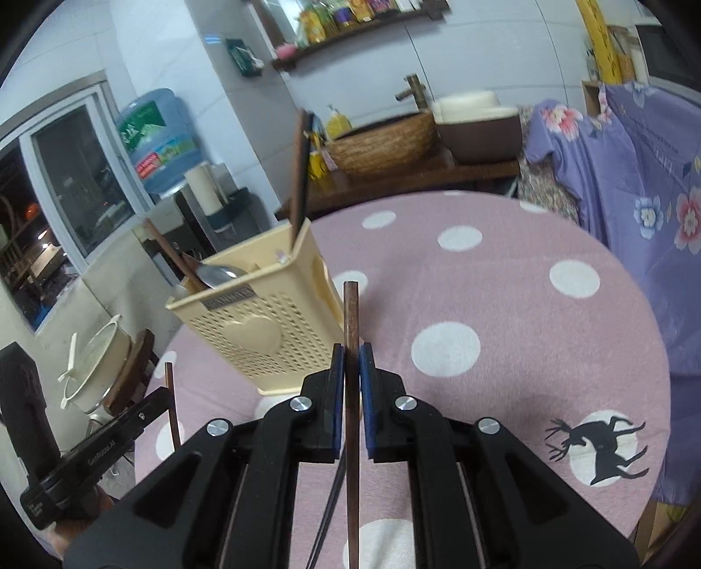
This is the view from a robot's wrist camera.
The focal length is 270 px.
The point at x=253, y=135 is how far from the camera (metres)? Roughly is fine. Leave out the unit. 0.81
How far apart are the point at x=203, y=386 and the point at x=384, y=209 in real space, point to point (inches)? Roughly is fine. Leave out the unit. 19
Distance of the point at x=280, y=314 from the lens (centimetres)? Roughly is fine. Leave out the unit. 20
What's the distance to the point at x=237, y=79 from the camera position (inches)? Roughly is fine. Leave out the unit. 28
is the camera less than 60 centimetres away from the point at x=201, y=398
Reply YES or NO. YES
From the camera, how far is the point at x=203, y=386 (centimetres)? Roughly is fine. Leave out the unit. 33
